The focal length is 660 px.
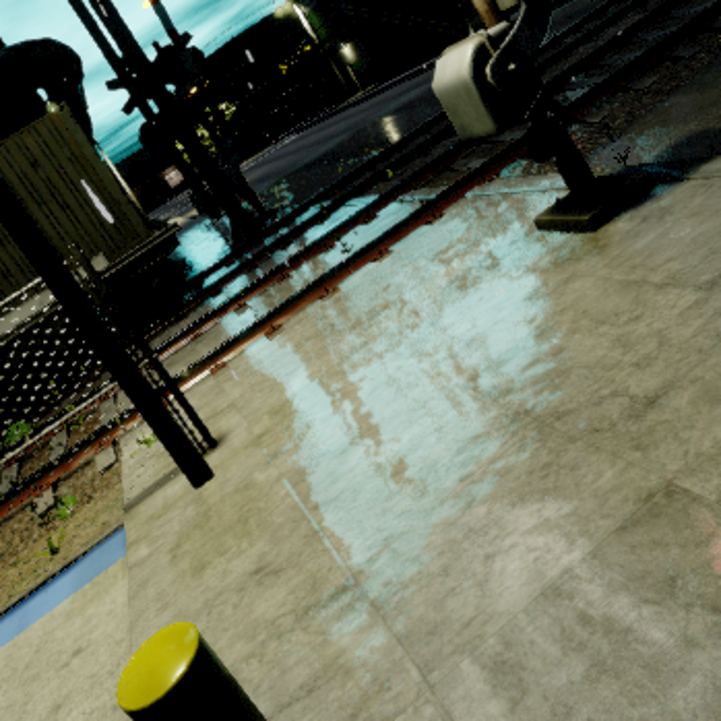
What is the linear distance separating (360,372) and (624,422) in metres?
2.41

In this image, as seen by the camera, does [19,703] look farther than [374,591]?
Yes

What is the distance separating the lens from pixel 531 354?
4.30 meters

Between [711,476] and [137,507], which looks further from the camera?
[137,507]

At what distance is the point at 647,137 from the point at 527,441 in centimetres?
524

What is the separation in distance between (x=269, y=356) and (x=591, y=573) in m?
4.70

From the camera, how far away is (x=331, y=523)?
3.89 metres

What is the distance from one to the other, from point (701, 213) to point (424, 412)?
2.32 m

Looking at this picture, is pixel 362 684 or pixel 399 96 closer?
pixel 362 684

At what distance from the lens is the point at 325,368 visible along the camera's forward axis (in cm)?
588

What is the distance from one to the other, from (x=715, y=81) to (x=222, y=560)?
751 centimetres

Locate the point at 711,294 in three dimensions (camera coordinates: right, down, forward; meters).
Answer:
(1.88, -0.40, 3.86)

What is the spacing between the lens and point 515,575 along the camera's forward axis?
9.62 ft

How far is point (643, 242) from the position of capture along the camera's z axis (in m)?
4.77

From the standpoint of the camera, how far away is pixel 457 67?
4860mm

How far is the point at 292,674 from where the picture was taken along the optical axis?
122 inches

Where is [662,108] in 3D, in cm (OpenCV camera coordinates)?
(351, -302, 796)

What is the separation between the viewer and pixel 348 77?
179 feet

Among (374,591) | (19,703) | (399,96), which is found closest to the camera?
(374,591)

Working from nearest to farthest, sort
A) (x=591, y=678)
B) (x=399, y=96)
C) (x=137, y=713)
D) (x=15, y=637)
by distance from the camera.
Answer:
1. (x=137, y=713)
2. (x=591, y=678)
3. (x=15, y=637)
4. (x=399, y=96)

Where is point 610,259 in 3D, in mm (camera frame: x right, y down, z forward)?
(1712, -744, 4817)

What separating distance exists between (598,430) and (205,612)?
2.29 meters

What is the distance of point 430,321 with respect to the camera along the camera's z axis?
5547mm
